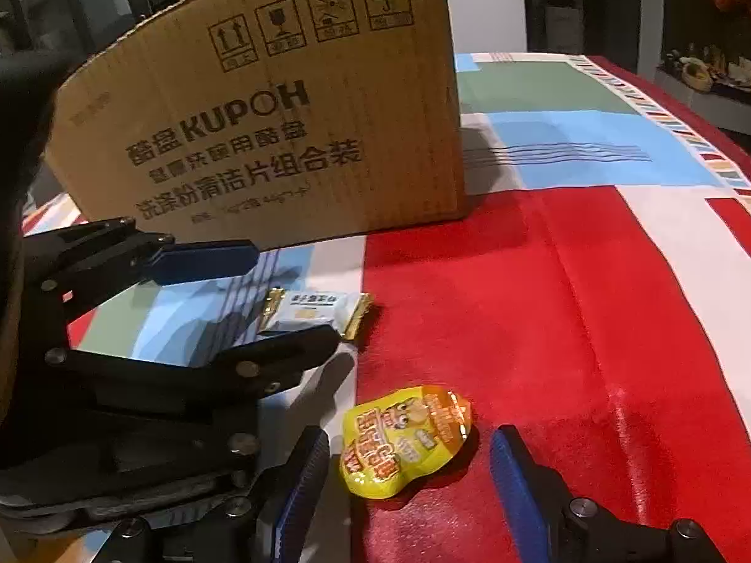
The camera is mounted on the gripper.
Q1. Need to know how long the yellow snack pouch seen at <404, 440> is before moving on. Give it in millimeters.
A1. 45 mm

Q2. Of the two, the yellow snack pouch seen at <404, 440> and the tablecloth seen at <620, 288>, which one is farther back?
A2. The tablecloth

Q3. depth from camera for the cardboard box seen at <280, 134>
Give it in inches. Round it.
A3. 6 in

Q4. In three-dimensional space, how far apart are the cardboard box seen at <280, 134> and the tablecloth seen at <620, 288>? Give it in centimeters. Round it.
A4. 17 cm

